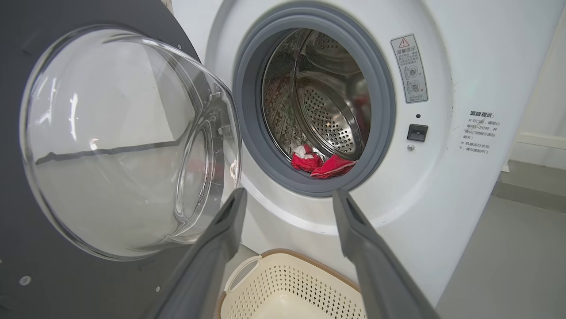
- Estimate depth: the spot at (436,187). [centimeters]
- approx. 28.1cm
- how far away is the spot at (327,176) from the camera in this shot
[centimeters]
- approx. 47.2cm
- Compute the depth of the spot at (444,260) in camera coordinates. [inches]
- approx. 12.3in
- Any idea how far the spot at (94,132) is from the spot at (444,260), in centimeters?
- approx. 47.0cm
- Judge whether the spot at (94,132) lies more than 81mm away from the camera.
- yes
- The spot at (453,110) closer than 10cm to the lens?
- no
